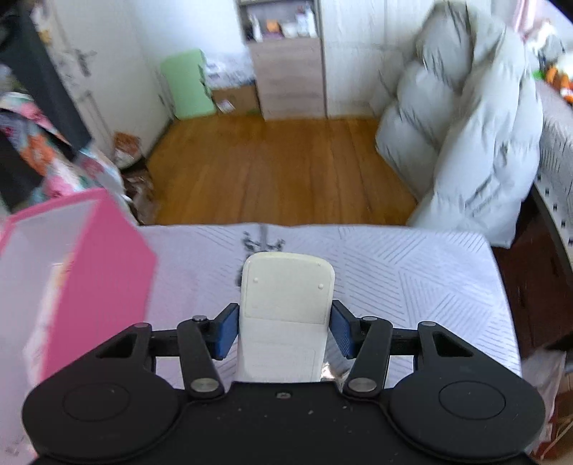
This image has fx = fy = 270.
Along the camera's viewing axis, the spot at pixel (x=212, y=220) is 4.2 feet out.
Along the camera's viewing axis, the spot at pixel (x=304, y=369) is 0.4 feet out.
Of the two, the spot at pixel (x=311, y=55) and the spot at pixel (x=302, y=97), the one nearest the camera is the spot at pixel (x=311, y=55).
Going straight from the spot at pixel (x=257, y=215) to the spot at pixel (x=212, y=220) covers 0.7 feet.
From the spot at pixel (x=311, y=55) to the spot at pixel (x=302, y=97) it is 1.1 feet.
